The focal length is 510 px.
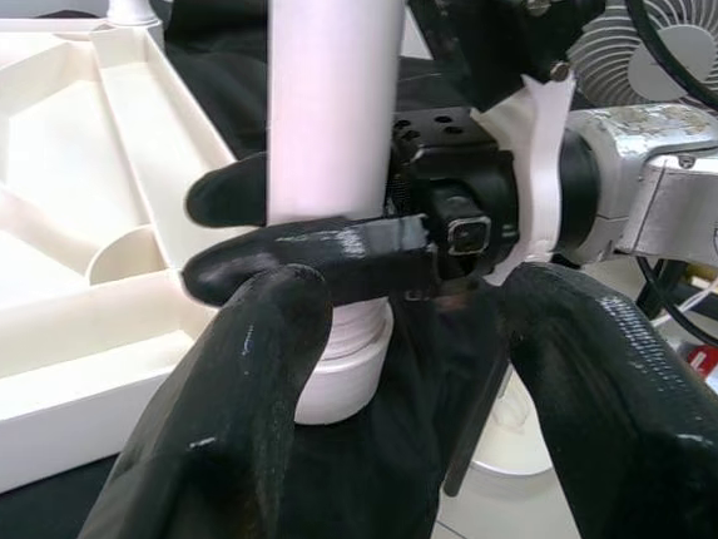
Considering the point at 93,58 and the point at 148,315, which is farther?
the point at 93,58

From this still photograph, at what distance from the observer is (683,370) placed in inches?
2.41

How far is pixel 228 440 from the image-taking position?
2.29 inches

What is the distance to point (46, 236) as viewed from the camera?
23.1cm

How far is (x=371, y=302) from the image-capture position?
0.174 m

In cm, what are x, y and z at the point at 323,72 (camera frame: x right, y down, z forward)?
(-0.9, -5.4, 13.8)

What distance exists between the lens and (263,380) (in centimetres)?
6.6

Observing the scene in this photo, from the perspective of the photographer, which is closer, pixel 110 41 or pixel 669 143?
pixel 669 143

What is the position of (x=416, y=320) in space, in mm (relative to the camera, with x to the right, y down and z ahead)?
(27, 24, 237)

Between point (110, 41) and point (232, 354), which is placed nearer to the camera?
point (232, 354)

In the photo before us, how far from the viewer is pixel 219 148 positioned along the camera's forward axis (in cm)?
25.9

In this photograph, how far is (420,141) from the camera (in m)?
0.164

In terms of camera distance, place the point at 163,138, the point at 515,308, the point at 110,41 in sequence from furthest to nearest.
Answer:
1. the point at 110,41
2. the point at 163,138
3. the point at 515,308

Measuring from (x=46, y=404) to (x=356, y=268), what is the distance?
0.096 metres

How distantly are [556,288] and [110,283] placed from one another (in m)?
0.152

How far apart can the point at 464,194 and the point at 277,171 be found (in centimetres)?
5.9

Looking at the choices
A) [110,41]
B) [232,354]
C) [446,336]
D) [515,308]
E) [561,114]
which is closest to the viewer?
[232,354]

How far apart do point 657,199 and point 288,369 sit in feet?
0.511

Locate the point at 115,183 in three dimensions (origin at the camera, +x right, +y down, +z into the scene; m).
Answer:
(-0.131, -0.046, 0.277)

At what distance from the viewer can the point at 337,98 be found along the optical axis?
0.466ft

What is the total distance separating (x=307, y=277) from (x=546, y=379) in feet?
0.150

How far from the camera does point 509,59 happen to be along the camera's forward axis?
0.444 feet

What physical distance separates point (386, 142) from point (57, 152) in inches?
9.07
